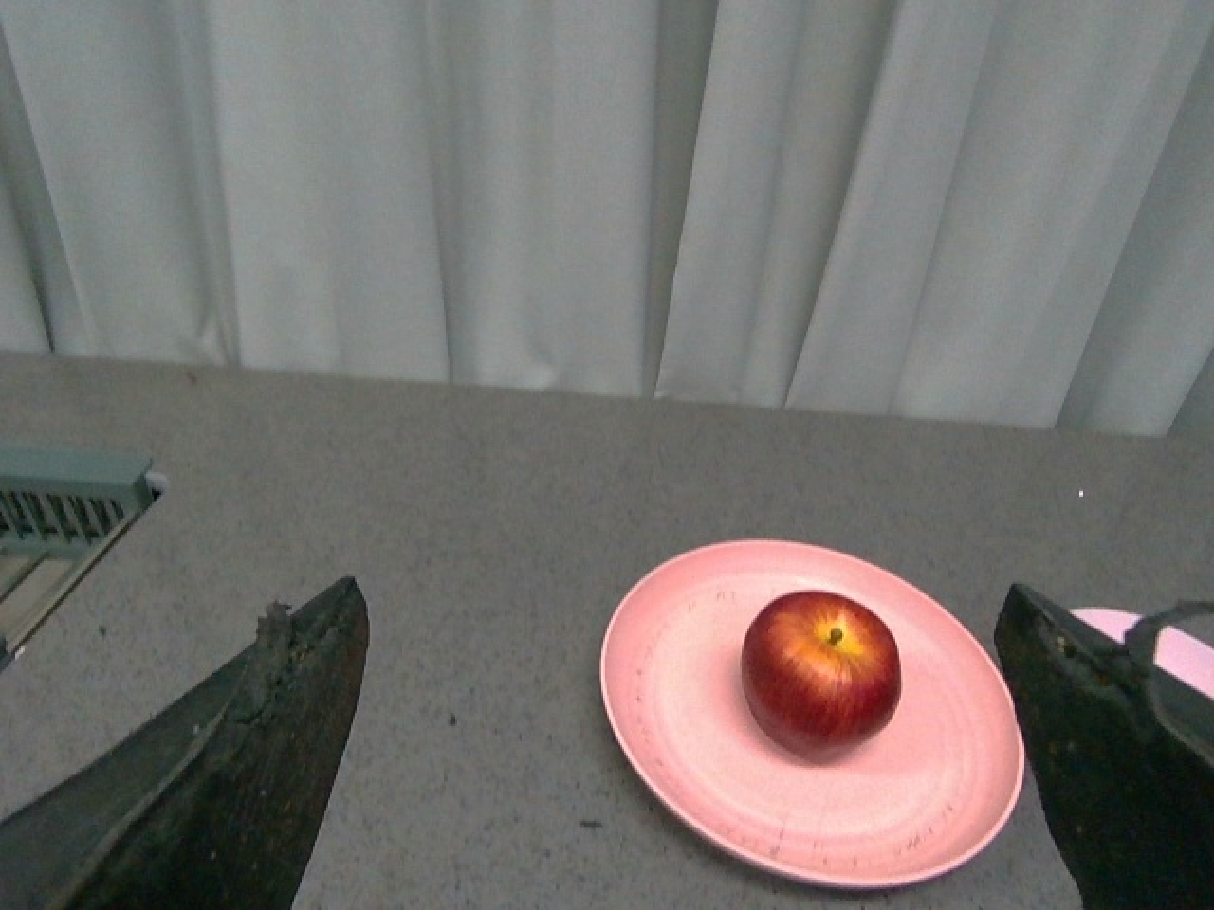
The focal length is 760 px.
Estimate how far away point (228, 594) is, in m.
0.487
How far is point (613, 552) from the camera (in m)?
0.539
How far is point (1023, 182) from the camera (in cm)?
60.8
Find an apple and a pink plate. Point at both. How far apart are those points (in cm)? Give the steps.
Apple: at (820, 655), depth ≈ 36.9 cm
Pink plate: at (896, 814), depth ≈ 37.4 cm
Difference across the image ≈ 9.1 cm
Depth difference = 37.4 − 36.9 = 0.5 cm
Straight-line distance = √(difference across the image² + depth difference²) = √(9.1² + 0.5²) = 9.1 cm
